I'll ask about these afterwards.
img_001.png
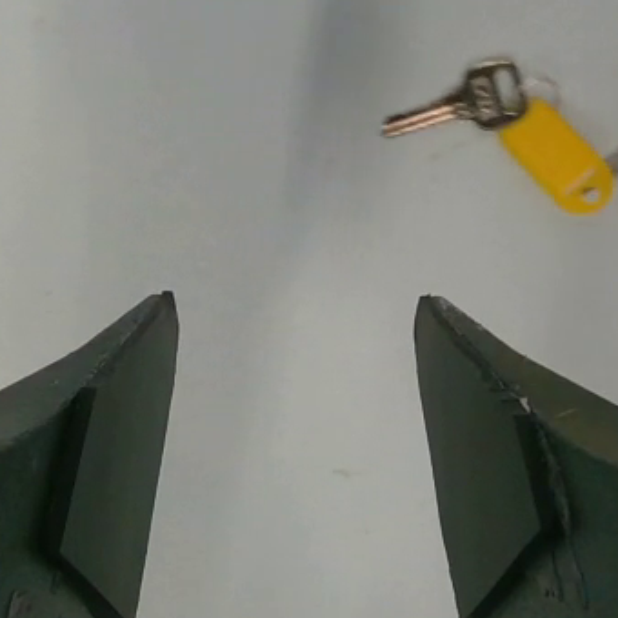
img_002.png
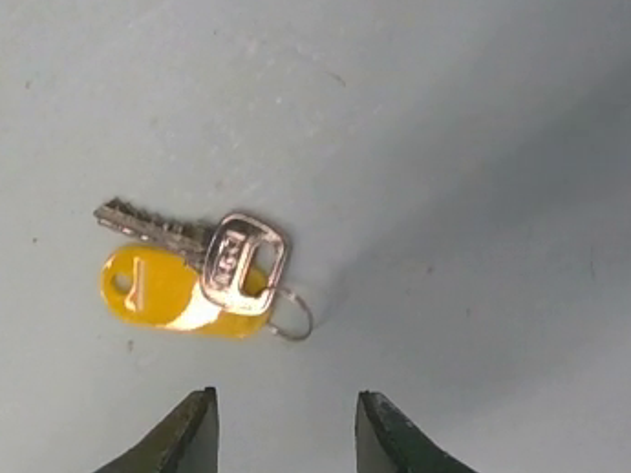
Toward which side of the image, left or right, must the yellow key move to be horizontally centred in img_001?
left
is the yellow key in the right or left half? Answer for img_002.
left
